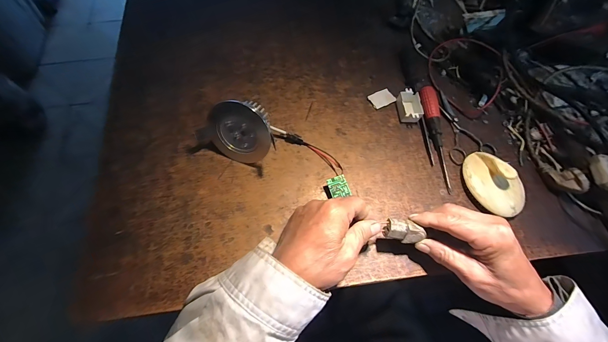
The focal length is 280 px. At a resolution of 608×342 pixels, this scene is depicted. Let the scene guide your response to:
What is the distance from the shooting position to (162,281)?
299 mm

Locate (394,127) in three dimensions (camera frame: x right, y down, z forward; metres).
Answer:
(0.135, -0.065, 0.414)

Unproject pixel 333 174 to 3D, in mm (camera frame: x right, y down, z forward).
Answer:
(39, 5, 371)

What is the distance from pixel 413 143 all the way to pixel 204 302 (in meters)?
0.33

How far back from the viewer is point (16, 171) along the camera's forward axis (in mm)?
1110

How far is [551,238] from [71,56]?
1928 mm

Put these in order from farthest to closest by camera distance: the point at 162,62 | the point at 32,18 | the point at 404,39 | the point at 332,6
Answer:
1. the point at 32,18
2. the point at 332,6
3. the point at 404,39
4. the point at 162,62

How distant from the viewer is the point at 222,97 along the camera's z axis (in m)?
0.41

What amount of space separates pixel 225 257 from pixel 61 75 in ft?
5.20

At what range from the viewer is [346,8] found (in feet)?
1.74

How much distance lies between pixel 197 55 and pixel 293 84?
0.16 m

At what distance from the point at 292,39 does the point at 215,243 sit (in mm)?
355

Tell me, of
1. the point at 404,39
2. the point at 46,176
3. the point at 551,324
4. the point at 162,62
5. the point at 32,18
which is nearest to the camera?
the point at 551,324

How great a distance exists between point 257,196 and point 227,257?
0.08 metres

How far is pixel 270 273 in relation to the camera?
245 mm

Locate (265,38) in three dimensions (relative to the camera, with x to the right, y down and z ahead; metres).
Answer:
(-0.065, -0.223, 0.468)

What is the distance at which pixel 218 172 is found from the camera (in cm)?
35.7

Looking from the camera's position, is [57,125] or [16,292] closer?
[16,292]

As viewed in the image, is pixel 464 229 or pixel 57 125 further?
pixel 57 125

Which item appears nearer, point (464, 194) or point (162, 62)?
point (464, 194)

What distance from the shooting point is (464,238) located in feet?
0.94

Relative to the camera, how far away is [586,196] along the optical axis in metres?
0.38

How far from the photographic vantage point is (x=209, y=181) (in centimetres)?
35.2
